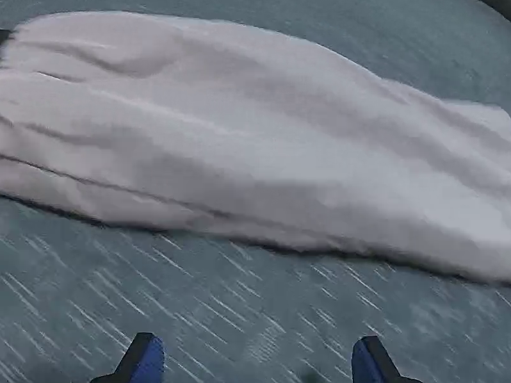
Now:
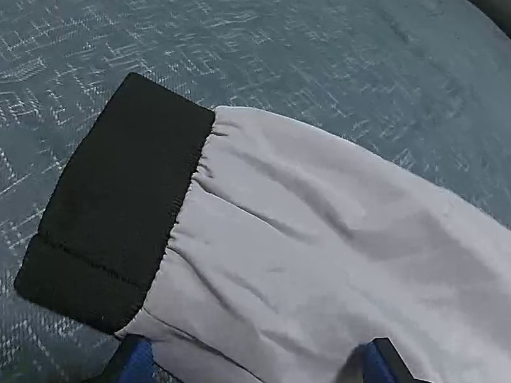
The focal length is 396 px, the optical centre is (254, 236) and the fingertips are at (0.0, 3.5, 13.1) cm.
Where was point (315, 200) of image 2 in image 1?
[87, 55]
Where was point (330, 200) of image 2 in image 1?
[98, 52]
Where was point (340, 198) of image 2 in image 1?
[108, 48]
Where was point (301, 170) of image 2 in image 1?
[75, 41]
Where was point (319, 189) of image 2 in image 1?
[89, 48]
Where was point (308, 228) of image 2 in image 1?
[82, 74]
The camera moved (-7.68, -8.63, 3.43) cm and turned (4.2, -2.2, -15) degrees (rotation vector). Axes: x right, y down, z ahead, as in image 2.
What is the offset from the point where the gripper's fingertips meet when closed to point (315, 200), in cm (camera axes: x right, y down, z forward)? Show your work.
In image 1: (87, 55)
Lens distortion: too large to triangulate
Estimated depth ≈ 14.1 cm
Right of the camera = (x - centre x) * depth / focal length = (315 - 254) * 14.1 / 396 = 2.2 cm
Down from the camera = (y - centre y) * depth / focal length = (200 - 236) * 14.1 / 396 = -1.3 cm
From the fingertips = (right, down, depth) - fingertips = (2.2, -1.3, 14.1) - (0.0, 3.5, 13.1) = (2.2, -4.8, 1.0) cm
Would the fingertips close on that exact spot? no
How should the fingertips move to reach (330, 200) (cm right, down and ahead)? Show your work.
In image 1: (98, 52)
Lens distortion: too large to triangulate
Estimated depth ≈ 14.2 cm
Right of the camera = (x - centre x) * depth / focal length = (330 - 254) * 14.2 / 396 = 2.7 cm
Down from the camera = (y - centre y) * depth / focal length = (200 - 236) * 14.2 / 396 = -1.3 cm
From the fingertips = (right, down, depth) - fingertips = (2.7, -1.3, 14.2) - (0.0, 3.5, 13.1) = (2.7, -4.8, 1.1) cm
Would the fingertips close on that exact spot? no
